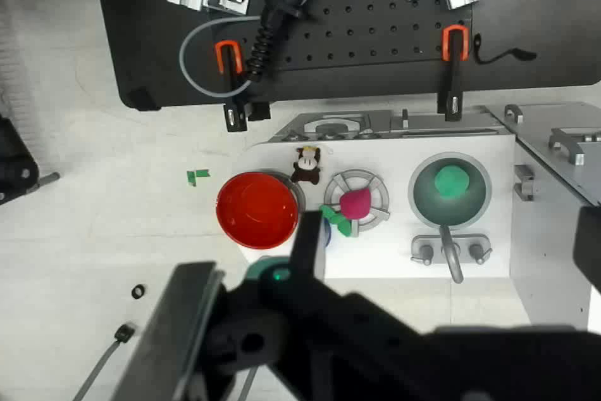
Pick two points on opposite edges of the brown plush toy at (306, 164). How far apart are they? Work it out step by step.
Actual size: about 6.8 cm
Edges: (305, 181), (309, 146)
Apparent size = sqrt((309 - 305)^2 + (181 - 146)^2) = 35 px
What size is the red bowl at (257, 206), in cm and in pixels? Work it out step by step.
Actual size: about 15.7 cm
Edges: (216, 210), (298, 210)
Apparent size = 298 - 216 = 82 px
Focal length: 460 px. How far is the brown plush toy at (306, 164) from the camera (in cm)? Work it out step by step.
Distance from the camera = focal length * actual size / apparent size = 460 * 6.8 / 35 = 89.4 cm
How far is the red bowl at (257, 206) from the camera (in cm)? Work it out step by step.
Distance from the camera = focal length * actual size / apparent size = 460 * 15.7 / 82 = 88.1 cm
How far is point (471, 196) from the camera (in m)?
0.916
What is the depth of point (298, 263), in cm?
12.1
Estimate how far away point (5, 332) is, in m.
1.742
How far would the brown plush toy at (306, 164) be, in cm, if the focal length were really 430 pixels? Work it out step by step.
Distance from the camera = focal length * actual size / apparent size = 430 * 6.8 / 35 = 83.5 cm
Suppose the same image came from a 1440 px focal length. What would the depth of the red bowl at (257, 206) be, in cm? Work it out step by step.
Distance from the camera = focal length * actual size / apparent size = 1440 * 15.7 / 82 = 275.7 cm
